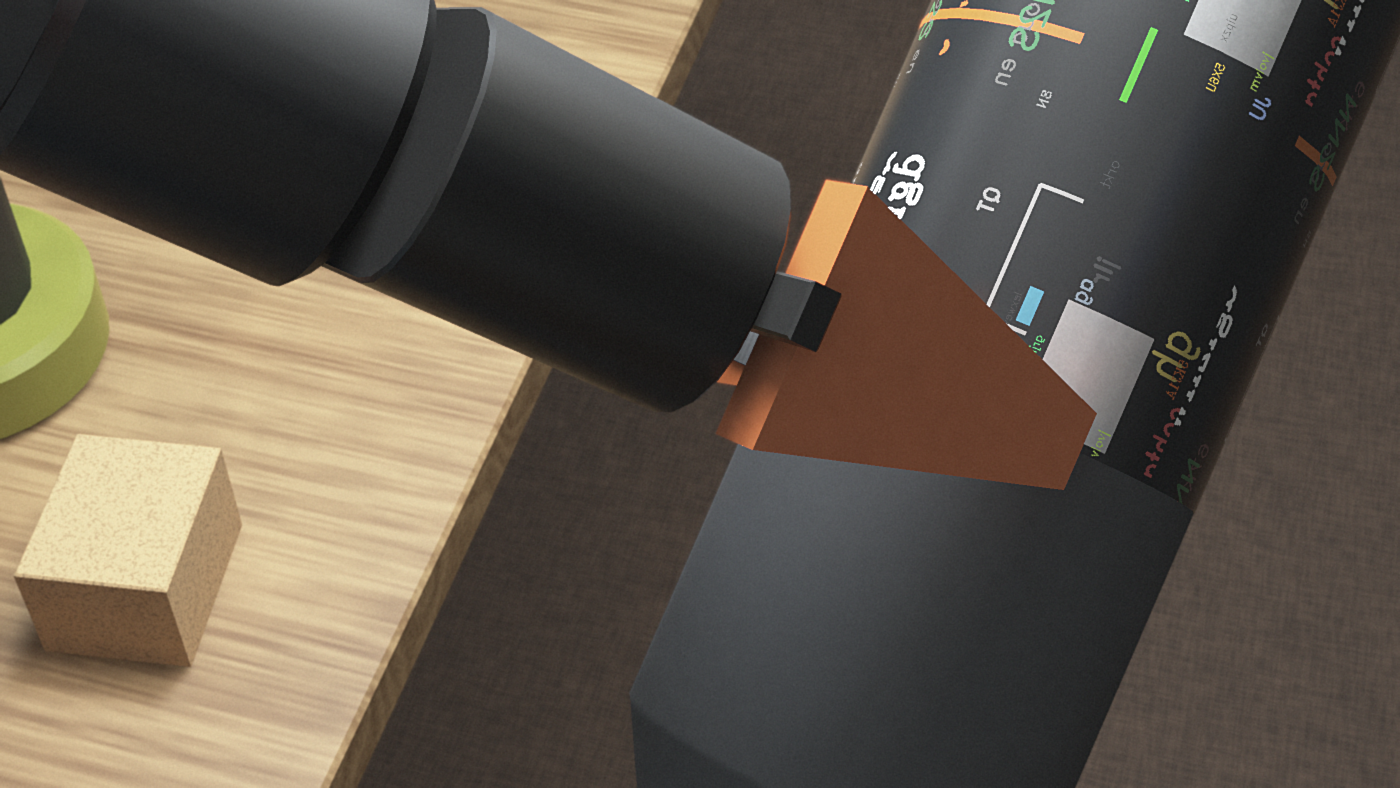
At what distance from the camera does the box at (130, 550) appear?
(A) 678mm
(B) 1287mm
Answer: A
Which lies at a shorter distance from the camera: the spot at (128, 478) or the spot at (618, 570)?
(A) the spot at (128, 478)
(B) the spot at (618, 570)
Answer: A
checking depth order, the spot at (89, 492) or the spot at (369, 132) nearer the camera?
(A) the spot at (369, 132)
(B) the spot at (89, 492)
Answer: A
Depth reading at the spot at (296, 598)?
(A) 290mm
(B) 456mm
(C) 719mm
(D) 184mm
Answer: C
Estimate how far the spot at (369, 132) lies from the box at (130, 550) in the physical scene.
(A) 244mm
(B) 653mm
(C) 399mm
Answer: C
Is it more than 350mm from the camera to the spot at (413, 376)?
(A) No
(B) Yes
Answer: B
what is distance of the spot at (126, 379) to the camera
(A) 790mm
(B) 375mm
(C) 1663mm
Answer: A
